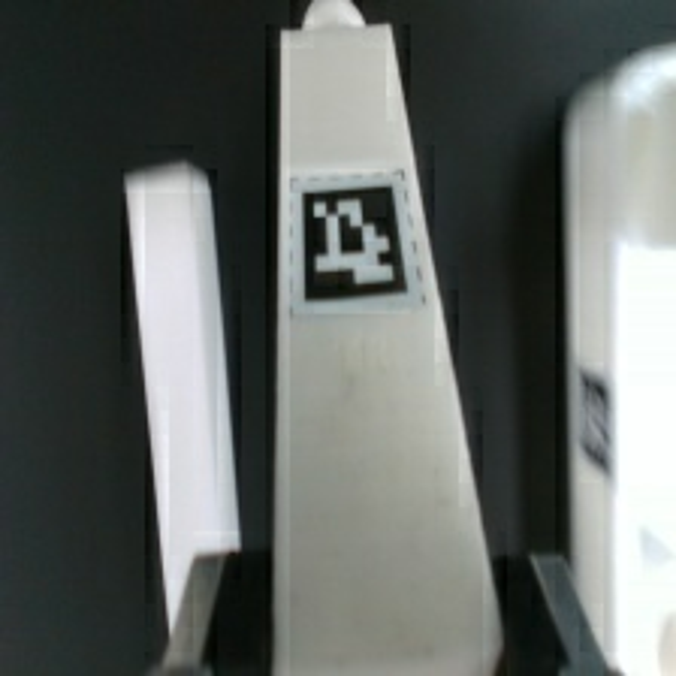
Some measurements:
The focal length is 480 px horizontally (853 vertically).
Judging from the image, how far is the point at (511, 514) from the point at (514, 300)? Answer in cm. Answer in a sentence.
Answer: The distance separating the point at (511, 514) and the point at (514, 300) is roughly 5.2 cm.
Tell me the distance between the point at (64, 70) and the point at (79, 58). Answer in cm. Answer in a sentence.
Answer: The actual distance between the point at (64, 70) and the point at (79, 58) is close to 0.6 cm.
what is distance of the point at (514, 300) to the camera
Answer in cm. Answer in a sentence.
Answer: The image puts the point at (514, 300) at a depth of 20.0 cm.
How far does the camera sit from the point at (273, 137)? Answer in cm. Answer in a sentence.
Answer: The point at (273, 137) sits 19.1 cm from the camera.
